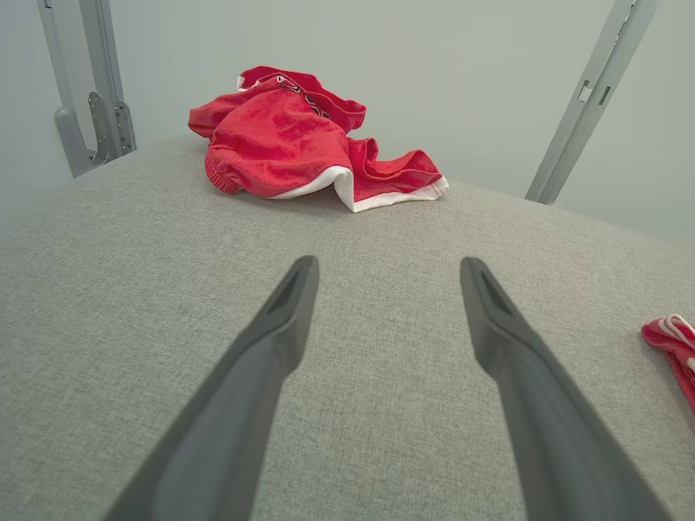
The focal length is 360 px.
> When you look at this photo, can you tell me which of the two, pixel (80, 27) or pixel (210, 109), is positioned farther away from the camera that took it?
Pixel (80, 27).
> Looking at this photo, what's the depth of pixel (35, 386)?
Roughly 192 mm.
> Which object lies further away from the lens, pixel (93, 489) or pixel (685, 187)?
Pixel (685, 187).
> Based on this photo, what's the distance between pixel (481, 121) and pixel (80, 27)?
Roughly 850 mm.
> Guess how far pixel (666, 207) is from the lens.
Roughly 705 mm.
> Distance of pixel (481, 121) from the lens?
Roughly 700 mm.
